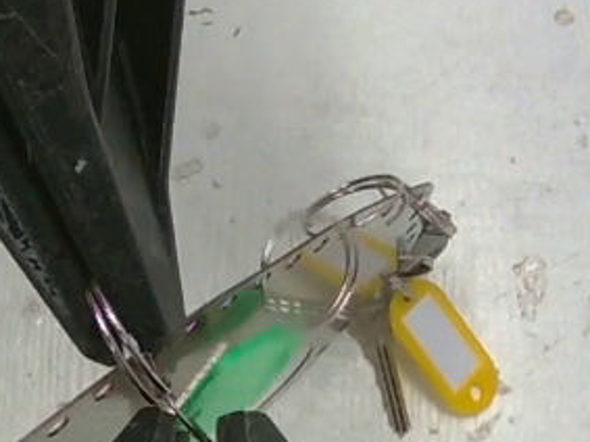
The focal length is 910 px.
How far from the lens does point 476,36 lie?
0.339m

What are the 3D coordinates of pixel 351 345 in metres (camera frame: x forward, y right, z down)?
(0.301, 0.018, 0.041)

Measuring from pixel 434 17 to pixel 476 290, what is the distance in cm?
10.3

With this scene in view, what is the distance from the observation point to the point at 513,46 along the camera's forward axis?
0.338m

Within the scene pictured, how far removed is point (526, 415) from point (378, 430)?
0.048m

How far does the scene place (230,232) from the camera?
12.39 inches

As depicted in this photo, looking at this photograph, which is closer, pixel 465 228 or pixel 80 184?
pixel 80 184

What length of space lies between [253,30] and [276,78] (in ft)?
0.070

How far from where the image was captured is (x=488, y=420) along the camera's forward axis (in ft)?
0.961

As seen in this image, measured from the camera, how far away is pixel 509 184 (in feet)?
1.050

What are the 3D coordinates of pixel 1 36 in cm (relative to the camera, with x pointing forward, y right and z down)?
(11.6, -3.8, -2.3)

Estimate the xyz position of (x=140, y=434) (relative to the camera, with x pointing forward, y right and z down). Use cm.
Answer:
(12.3, -2.2, 3.0)

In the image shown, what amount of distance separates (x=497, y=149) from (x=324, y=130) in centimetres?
6.0

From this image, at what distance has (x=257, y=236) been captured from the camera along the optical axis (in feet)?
1.031

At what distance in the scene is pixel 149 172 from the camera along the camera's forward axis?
5.88 inches

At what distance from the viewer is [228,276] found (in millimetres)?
310

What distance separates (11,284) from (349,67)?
14.3 centimetres

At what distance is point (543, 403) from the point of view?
29.5 cm

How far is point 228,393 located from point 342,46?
20.1cm
